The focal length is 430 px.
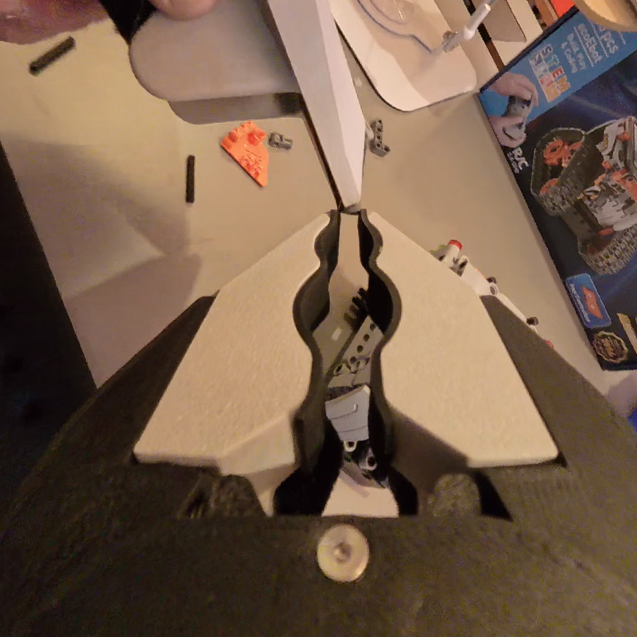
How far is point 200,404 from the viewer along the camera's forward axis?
2.95 inches

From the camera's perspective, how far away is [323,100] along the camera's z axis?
117 millimetres

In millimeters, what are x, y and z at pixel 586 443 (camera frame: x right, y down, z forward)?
(41, 18, 66)

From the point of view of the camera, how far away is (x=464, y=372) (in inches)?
3.04

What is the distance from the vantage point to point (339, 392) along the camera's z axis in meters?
0.228

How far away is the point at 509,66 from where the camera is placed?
0.391 metres

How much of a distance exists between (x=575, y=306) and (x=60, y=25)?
1.501 ft

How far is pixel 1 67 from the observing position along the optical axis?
0.220 meters

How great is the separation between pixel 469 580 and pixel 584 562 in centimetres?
1.4

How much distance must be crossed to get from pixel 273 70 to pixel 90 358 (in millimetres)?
164

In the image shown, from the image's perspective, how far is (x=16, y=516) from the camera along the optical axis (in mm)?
64

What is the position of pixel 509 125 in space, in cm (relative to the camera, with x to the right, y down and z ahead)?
(20.1, -20.4, 41.3)

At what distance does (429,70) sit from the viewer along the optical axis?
0.393 meters

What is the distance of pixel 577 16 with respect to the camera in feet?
1.070

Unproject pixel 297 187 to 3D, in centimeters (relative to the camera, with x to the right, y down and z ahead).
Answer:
(-1.3, -9.4, 29.4)
